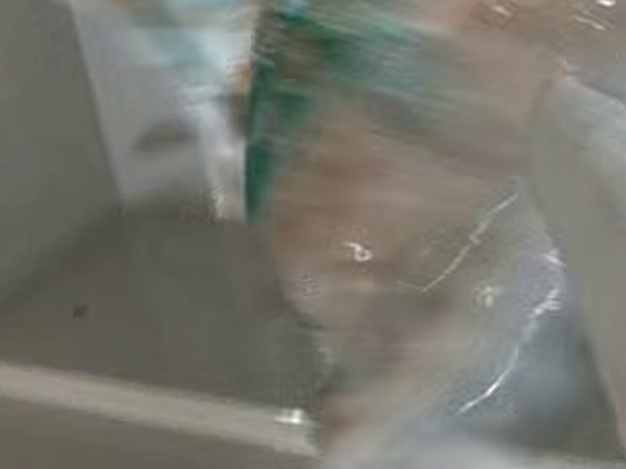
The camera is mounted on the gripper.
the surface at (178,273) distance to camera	46 centimeters
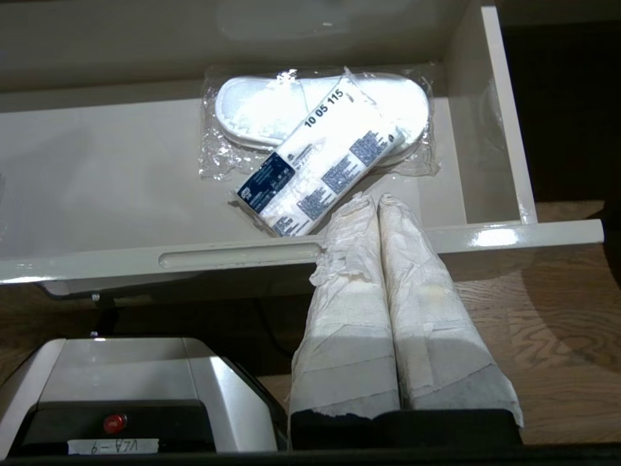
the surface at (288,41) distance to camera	52 centimeters
